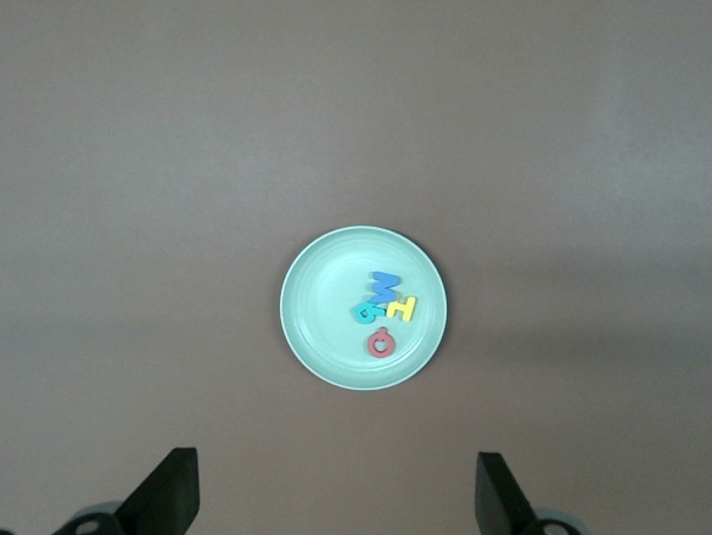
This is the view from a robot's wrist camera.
How far is the mint green plate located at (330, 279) laterally from where the fingertips are? left 3.6cm
please estimate depth for the mint green plate approx. 58.1cm
In the gripper's frame of reference, is the mint green plate up or down from the jaws' axis, and how much? up 4.7cm
